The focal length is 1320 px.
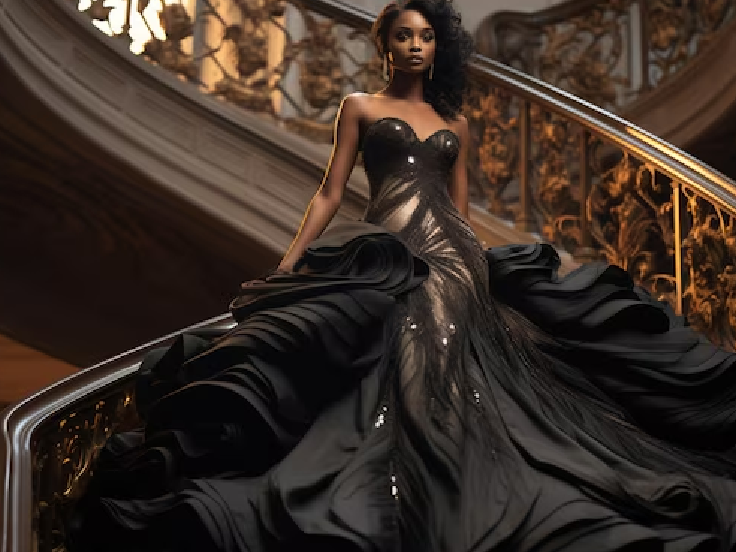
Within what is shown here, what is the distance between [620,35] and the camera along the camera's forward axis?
7476 mm

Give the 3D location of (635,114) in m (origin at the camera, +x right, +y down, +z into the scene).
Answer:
(1.43, -0.86, 7.07)

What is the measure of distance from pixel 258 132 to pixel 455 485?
3.46 metres

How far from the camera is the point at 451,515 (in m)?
2.68

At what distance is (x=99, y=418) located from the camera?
3.95 m

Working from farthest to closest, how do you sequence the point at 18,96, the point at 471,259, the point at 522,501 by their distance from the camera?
the point at 18,96 > the point at 471,259 > the point at 522,501

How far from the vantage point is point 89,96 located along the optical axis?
19.2 feet

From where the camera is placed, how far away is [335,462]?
2831mm

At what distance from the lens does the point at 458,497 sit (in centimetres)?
272

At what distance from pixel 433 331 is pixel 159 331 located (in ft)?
13.4

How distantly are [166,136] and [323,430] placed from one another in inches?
128

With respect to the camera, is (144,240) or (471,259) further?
(144,240)

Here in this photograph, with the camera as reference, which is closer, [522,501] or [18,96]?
[522,501]

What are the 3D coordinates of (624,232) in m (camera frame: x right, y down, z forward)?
(0.97, -0.16, 4.99)

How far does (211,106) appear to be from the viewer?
5992mm

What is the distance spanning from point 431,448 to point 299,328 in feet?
1.36

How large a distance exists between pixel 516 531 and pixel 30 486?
1400 mm

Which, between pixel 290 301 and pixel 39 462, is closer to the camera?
pixel 290 301

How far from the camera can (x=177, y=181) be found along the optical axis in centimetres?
587

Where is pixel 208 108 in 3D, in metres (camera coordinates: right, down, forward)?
(-0.72, -0.76, 5.98)

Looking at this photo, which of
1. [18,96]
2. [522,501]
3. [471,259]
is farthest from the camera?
[18,96]

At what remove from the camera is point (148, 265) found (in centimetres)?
656

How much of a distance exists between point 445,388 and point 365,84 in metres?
3.81
